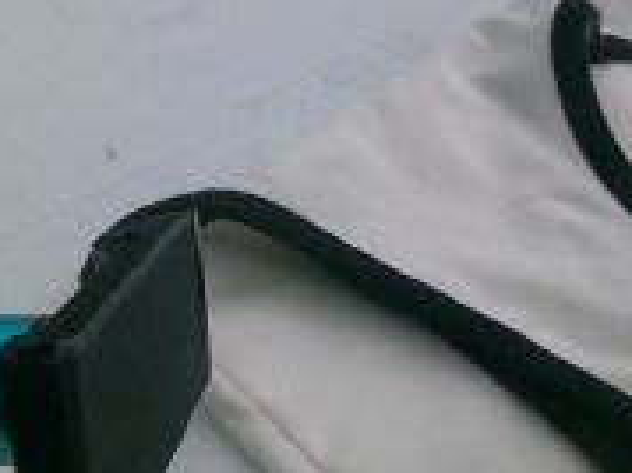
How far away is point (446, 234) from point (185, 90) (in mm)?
90

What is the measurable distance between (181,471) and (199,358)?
4.7 centimetres

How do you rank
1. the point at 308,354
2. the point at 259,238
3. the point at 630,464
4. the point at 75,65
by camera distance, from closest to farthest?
the point at 630,464 → the point at 308,354 → the point at 259,238 → the point at 75,65

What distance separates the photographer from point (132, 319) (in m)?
0.084

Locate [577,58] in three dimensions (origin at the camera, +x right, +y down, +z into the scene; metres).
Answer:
(0.075, -0.051, 0.214)

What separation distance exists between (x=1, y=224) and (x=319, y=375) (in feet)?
0.279

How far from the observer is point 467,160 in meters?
0.204

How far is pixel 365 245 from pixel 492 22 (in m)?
0.101

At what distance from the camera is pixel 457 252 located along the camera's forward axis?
0.591 feet

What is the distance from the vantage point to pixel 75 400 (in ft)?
0.237

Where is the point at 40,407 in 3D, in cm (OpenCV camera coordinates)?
(-2.5, 1.6, 7.2)

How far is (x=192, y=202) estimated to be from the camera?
0.180m

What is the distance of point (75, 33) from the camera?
0.245 metres

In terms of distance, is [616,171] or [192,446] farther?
[616,171]

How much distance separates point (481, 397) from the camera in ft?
0.497

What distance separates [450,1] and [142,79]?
110mm

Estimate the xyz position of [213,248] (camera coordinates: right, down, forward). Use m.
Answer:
(-0.023, 0.003, 0.179)

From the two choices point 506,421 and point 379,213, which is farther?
point 379,213

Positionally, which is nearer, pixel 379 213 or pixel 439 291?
pixel 439 291

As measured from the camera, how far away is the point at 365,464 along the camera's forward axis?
0.464 feet

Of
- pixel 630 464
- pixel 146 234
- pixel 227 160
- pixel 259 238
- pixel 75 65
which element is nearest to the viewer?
pixel 146 234

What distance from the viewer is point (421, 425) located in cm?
14.7
